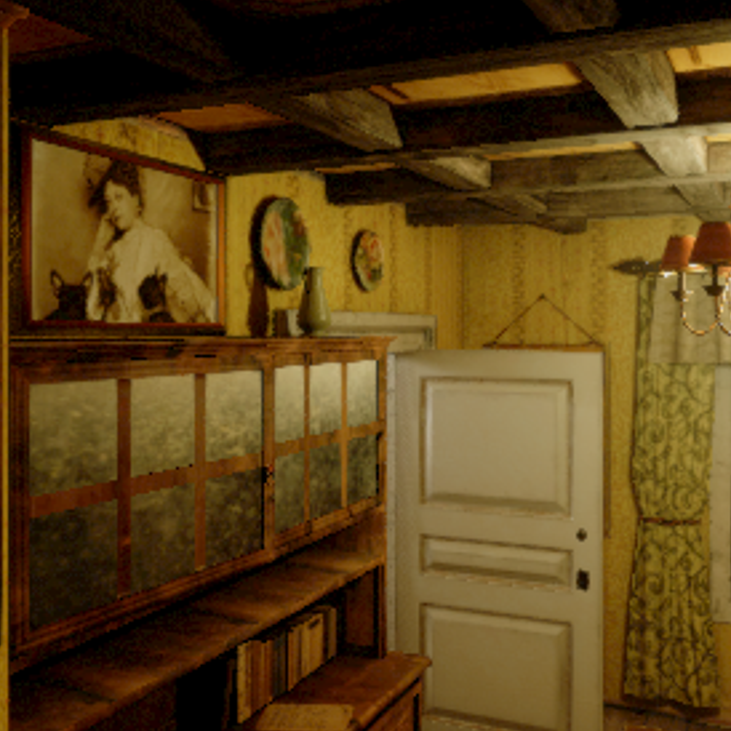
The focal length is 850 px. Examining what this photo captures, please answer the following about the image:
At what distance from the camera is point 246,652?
2.88 metres

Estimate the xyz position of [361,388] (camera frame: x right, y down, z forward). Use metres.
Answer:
(-0.01, 0.08, 3.18)

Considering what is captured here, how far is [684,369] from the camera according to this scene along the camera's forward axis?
464cm

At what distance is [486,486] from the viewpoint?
4428 millimetres

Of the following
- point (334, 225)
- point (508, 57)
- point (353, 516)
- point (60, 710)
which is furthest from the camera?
point (334, 225)

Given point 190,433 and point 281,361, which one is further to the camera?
point 281,361

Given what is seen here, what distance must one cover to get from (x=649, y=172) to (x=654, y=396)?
1864mm

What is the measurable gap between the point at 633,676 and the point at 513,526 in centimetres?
132

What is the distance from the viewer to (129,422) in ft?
6.81

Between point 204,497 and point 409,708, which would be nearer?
point 204,497

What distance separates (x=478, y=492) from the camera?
14.6ft

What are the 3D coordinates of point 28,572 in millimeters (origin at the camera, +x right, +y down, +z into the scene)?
(-695, 424, 1852)

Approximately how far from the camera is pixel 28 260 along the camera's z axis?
2375 mm

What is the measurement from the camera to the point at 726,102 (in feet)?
7.39

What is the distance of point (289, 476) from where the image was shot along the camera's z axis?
275 cm

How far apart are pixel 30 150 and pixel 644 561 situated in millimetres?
3879

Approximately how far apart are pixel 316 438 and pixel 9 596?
123cm

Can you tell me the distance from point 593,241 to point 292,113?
3.09 metres

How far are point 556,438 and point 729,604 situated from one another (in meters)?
1.52

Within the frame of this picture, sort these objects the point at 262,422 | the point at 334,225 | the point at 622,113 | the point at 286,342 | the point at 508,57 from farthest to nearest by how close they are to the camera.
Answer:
1. the point at 334,225
2. the point at 286,342
3. the point at 262,422
4. the point at 622,113
5. the point at 508,57

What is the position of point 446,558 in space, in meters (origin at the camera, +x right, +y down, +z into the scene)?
(0.44, 1.01, 4.55)

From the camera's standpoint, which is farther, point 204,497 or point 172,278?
point 172,278

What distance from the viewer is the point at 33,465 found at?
1.86 meters
